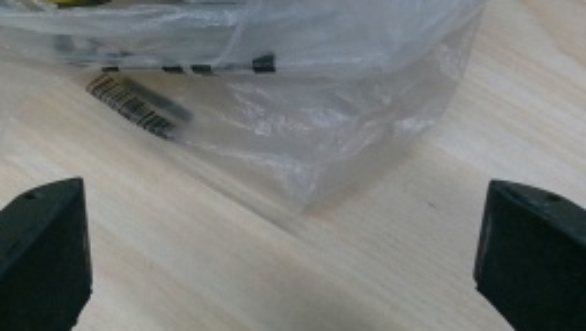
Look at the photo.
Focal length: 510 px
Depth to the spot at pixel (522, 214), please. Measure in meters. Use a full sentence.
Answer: In camera coordinates, the spot at pixel (522, 214) has a depth of 0.088 m.
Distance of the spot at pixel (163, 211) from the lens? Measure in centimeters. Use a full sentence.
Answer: The estimated depth of the spot at pixel (163, 211) from the camera is 16.1 cm.
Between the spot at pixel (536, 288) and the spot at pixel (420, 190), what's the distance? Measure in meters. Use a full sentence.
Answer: Measured point to point, the spot at pixel (536, 288) and the spot at pixel (420, 190) are 0.079 m apart.
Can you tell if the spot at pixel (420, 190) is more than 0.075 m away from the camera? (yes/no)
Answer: yes
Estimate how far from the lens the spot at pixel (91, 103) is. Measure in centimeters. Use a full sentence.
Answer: The spot at pixel (91, 103) lies at roughly 17.3 cm from the camera.
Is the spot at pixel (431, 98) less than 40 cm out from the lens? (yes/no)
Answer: yes
